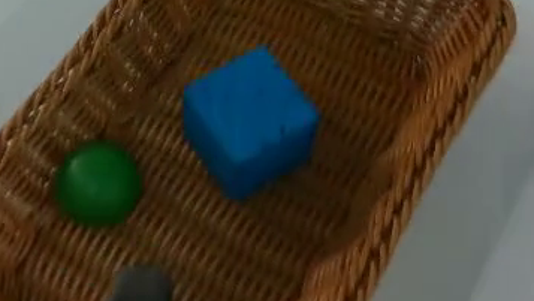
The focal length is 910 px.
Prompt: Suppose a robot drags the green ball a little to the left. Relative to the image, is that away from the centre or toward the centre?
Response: away from the centre

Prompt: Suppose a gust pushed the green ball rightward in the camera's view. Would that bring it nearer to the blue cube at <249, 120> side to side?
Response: yes

